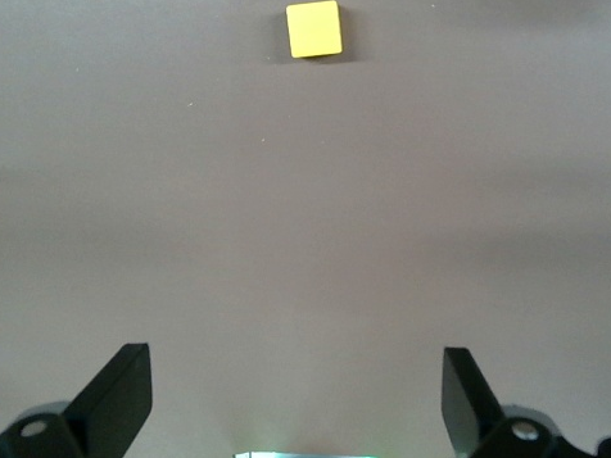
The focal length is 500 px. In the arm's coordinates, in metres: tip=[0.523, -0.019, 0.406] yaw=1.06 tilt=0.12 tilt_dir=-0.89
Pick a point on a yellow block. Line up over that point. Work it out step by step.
Yellow block: at (315, 36)
Spot straight below the gripper: (337, 149)
Gap right in the image ~ -0.018 m
Gap up in the image ~ 0.120 m
Image right, in the arm's axes = (cos(yaw), sin(yaw)) = (cos(1.06), sin(1.06)) = (0.489, 0.872)
Image up, in the arm's axes = (-sin(yaw), cos(yaw)) = (-0.872, 0.489)
Move = gap right * image right + gap up * image up = -0.018 * (0.489, 0.872) + 0.120 * (-0.872, 0.489) = (-0.113, 0.043) m
New position = tip + move = (0.523, -0.019) + (-0.113, 0.043) = (0.410, 0.024) m
Distance to move = sqrt((-0.113)**2 + 0.043**2) = 0.121 m
Already lined up (within 0.02 m)? 0.121 >= 0.02, so no
